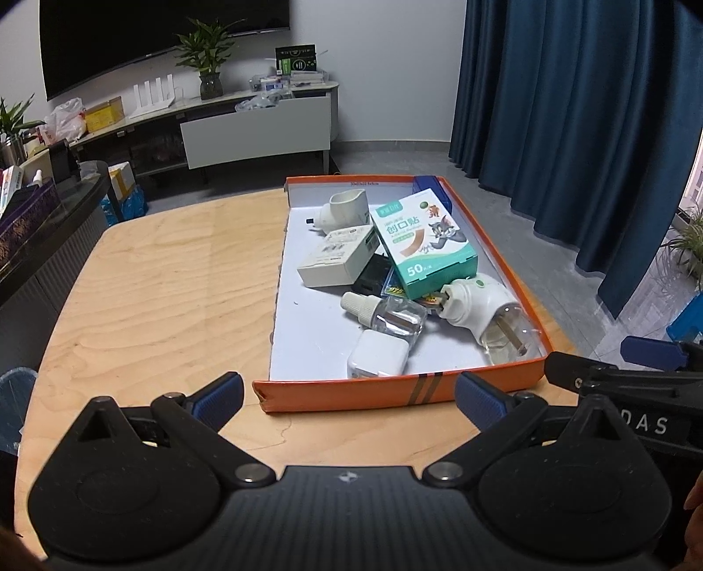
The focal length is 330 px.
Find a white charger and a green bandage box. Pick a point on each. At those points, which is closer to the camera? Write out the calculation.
White charger: at (378, 360), depth ≈ 23.6 cm
Green bandage box: at (424, 245), depth ≈ 27.9 cm
Depths: 23.6 < 27.9
Closer to the camera: white charger
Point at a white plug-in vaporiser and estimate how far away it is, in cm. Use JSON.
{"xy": [479, 308], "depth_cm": 25.2}
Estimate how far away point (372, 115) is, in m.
1.57
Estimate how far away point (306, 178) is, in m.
0.43
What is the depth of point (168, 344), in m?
0.28
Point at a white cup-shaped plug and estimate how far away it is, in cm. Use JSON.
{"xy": [342, 211], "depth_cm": 35.1}
